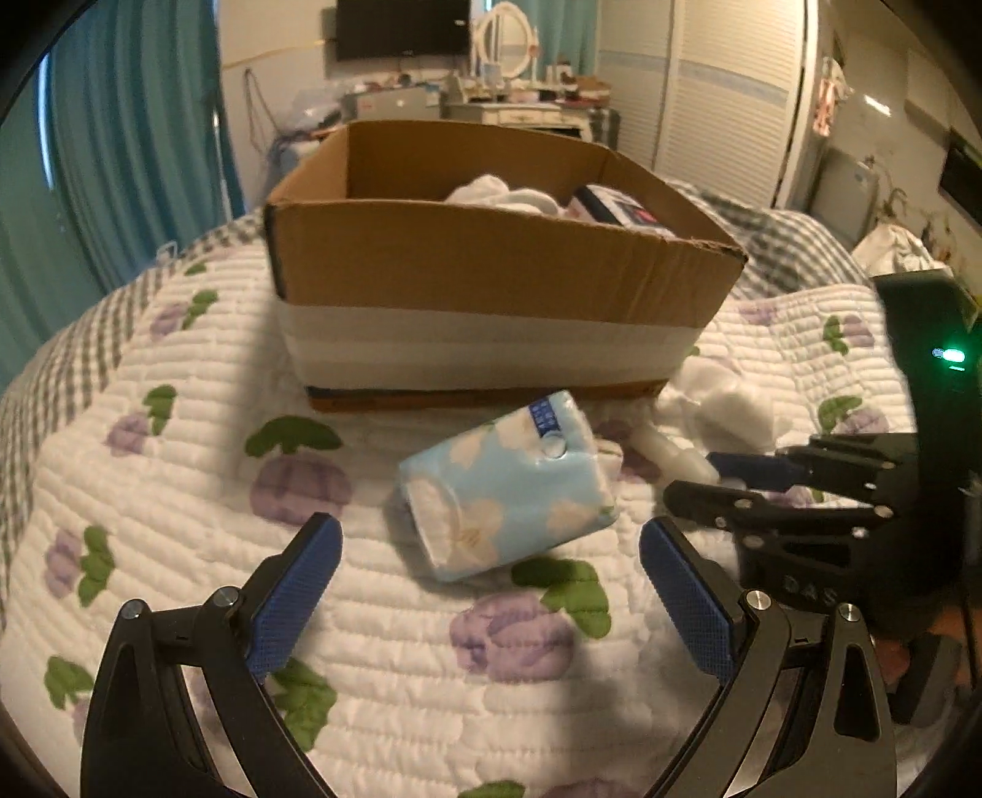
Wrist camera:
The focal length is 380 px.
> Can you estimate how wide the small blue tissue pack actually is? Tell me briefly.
To fit around the small blue tissue pack, the fingers should spread 0.050 m.
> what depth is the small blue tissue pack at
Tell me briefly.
Measured from the camera, the small blue tissue pack is 0.129 m away.
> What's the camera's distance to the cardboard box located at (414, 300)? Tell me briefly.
The z-distance from the camera to the cardboard box located at (414, 300) is 0.131 m.
